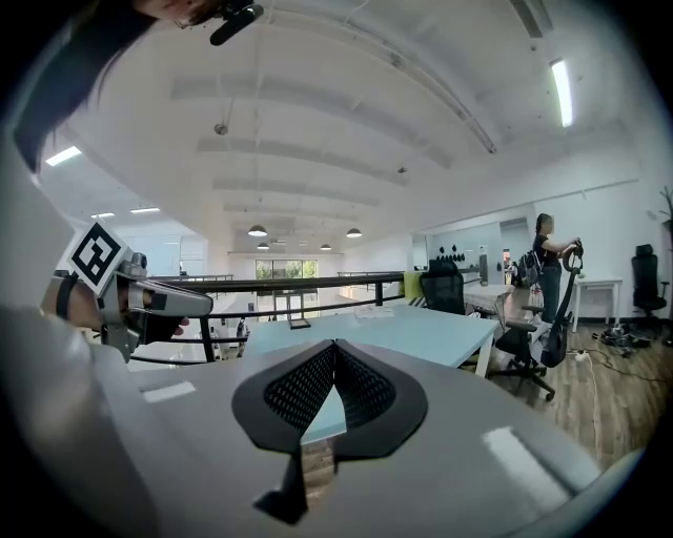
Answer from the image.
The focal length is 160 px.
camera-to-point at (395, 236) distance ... 5.0 metres
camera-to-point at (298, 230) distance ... 6.5 metres
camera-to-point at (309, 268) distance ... 6.9 metres
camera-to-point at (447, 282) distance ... 1.4 metres
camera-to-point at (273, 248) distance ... 6.3 metres
